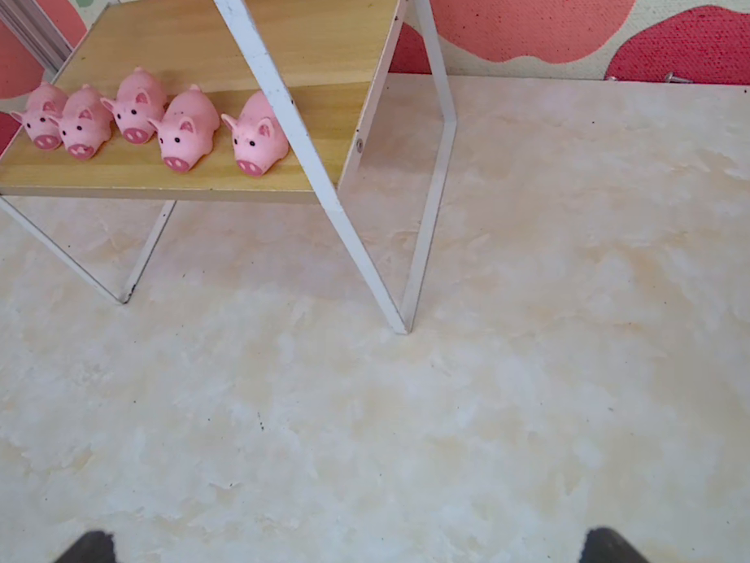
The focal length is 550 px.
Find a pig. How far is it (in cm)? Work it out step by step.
Position in the image: (259, 139)
Opposite edges: (242, 111), (270, 166)
Span in the image = √((270 - 242)² + (166 - 111)²) = 62 px
Physical span ≈ 3.3 cm
Distance = focal length × physical span / span in the image = 550 × 3.3 / 62 = 29.3 cm
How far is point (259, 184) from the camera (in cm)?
31.2
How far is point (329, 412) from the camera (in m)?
0.400
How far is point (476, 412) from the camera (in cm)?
36.7
